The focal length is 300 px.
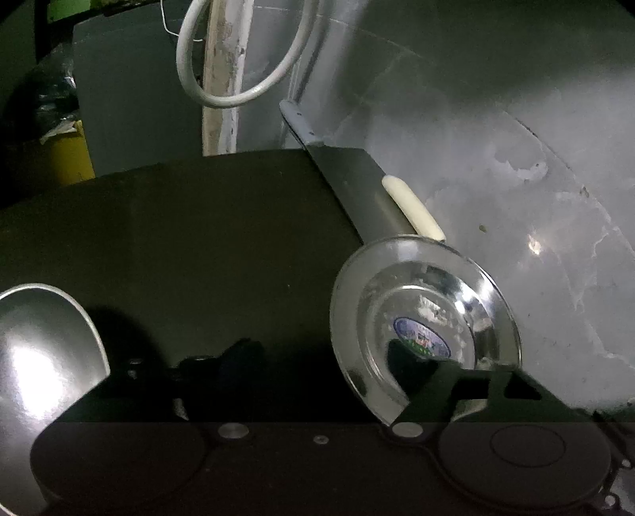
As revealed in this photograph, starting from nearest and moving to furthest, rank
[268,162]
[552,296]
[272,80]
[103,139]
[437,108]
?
[552,296] → [437,108] → [268,162] → [272,80] → [103,139]

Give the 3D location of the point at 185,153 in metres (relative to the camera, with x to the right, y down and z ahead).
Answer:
(-0.442, -0.383, 0.833)

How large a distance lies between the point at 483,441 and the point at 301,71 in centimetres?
53.6

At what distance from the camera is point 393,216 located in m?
0.292

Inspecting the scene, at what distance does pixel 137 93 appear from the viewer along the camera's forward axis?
1.975ft

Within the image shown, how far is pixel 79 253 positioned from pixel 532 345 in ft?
1.334

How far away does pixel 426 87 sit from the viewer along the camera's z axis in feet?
0.804

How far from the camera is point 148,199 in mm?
235

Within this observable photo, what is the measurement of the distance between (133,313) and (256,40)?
46.5cm

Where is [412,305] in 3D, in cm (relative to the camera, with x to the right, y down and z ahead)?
(6.9, 2.6, 21.5)

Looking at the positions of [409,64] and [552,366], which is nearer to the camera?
[552,366]

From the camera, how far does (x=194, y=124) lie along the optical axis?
2.539 feet

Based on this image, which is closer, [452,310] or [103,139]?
[452,310]

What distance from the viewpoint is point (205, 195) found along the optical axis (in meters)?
0.255

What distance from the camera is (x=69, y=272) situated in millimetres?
173

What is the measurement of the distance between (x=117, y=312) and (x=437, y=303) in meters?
0.240

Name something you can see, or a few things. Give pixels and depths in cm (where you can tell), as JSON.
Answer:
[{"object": "grey cabinet", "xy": [139, 99], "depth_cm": 61.7}, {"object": "dark table", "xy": [199, 246], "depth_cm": 22.1}, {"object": "steel bowl", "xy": [43, 357]}, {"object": "cream cylindrical handle", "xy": [413, 210], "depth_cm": 28.9}]

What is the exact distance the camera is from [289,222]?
10.20 inches
